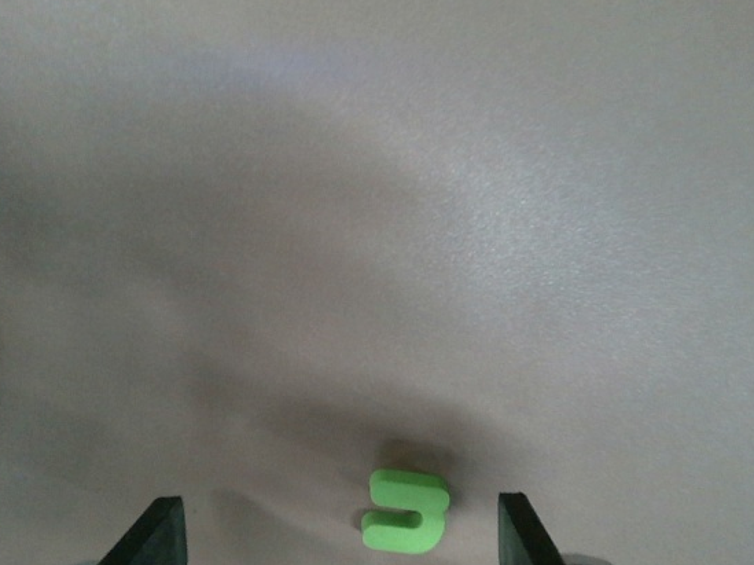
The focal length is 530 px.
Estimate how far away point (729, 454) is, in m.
0.167
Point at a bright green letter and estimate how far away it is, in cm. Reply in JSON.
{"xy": [407, 503], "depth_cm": 15.9}
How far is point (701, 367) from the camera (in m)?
0.161
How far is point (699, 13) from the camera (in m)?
0.142
